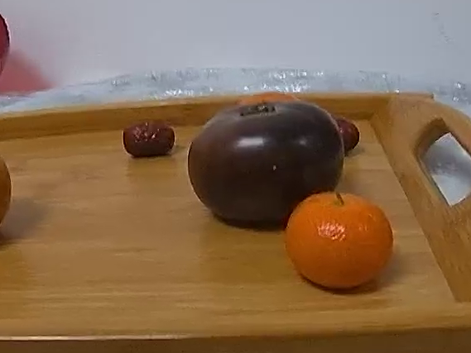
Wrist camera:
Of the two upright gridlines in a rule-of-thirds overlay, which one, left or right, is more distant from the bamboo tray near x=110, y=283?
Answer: Right
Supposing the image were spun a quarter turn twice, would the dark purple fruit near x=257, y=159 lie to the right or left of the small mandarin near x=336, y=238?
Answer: Right
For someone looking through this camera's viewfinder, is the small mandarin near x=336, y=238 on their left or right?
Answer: Right
